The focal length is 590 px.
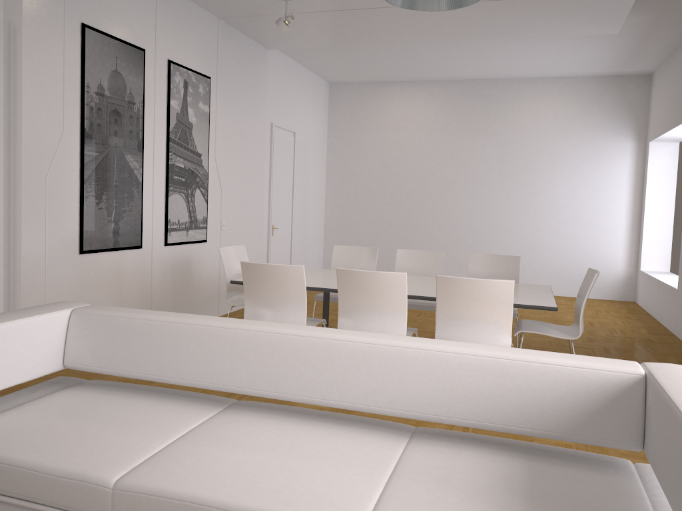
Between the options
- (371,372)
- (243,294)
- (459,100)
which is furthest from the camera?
(459,100)

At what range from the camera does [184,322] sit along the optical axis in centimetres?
239

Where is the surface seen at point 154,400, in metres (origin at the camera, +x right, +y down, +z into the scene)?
(-0.75, 0.64, 2.38)

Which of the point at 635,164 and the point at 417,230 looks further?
the point at 417,230

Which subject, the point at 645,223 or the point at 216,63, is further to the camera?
the point at 645,223

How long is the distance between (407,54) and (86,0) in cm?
487

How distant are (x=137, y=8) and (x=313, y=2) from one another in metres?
1.68

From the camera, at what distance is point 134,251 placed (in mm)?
5279

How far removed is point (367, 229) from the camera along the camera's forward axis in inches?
412

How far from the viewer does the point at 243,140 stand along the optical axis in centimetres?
716

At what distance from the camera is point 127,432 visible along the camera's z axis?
2.05m

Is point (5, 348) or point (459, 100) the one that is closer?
point (5, 348)

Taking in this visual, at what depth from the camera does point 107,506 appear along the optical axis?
1721 millimetres

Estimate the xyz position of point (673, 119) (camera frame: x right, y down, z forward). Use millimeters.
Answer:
(4180, -1556, 7419)

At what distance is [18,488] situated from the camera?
1.82 m

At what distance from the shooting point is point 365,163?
34.2 ft

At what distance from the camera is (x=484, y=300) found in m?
3.64

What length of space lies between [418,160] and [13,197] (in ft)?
23.4

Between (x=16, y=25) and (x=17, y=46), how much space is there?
0.45 ft

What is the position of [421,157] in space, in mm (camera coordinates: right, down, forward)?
(1375, -1471, 10114)

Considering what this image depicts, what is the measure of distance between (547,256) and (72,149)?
294 inches

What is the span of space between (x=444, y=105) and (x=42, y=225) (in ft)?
23.8

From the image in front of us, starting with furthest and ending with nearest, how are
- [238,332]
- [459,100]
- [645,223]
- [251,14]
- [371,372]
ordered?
[459,100]
[645,223]
[251,14]
[238,332]
[371,372]
